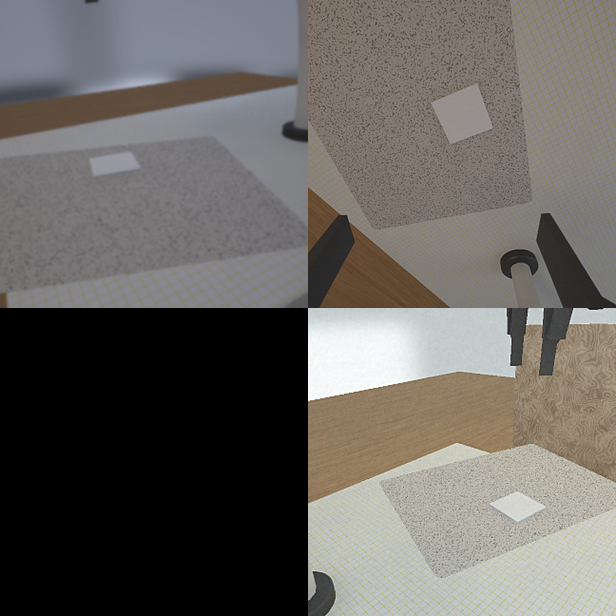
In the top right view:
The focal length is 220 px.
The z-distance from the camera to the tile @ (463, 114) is 36.5 centimeters.
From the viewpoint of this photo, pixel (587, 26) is 31.2 centimeters away.
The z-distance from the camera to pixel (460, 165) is 41.8 centimeters.
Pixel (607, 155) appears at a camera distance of 40.9 centimeters.
